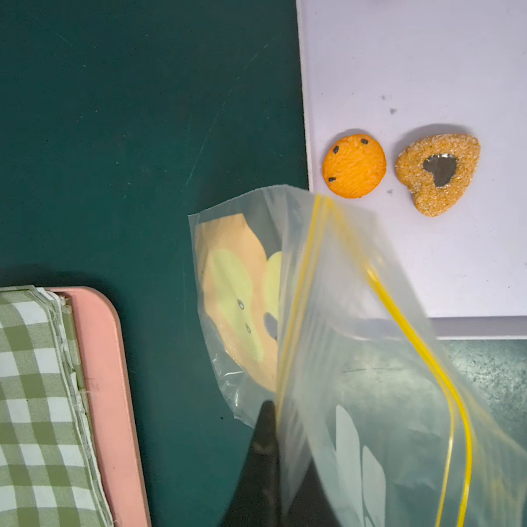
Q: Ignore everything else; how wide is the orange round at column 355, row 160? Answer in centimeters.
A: 4.3
